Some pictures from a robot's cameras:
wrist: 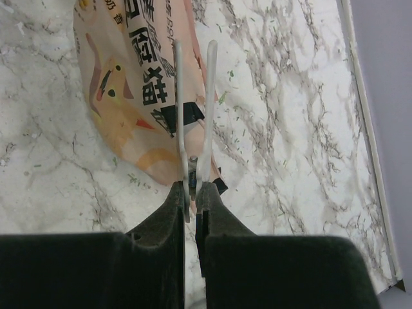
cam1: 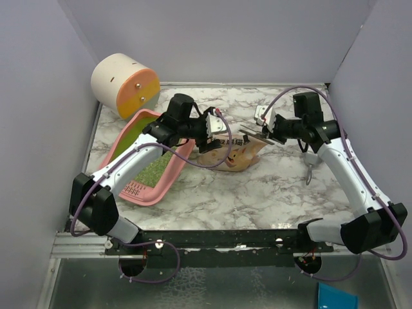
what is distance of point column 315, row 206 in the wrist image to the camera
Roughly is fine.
47 centimetres or so.
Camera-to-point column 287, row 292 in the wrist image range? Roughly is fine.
It's about 3 centimetres away.
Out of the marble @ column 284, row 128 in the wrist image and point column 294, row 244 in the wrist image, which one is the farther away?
That would be the marble @ column 284, row 128 in the wrist image.
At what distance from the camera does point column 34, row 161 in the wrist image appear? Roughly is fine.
Roughly 31 centimetres.
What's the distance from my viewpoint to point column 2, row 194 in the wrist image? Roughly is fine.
30 centimetres or so.
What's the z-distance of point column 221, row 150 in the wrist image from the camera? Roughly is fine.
Looks like 40 centimetres.
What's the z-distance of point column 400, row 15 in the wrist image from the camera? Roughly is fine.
About 44 centimetres from the camera.
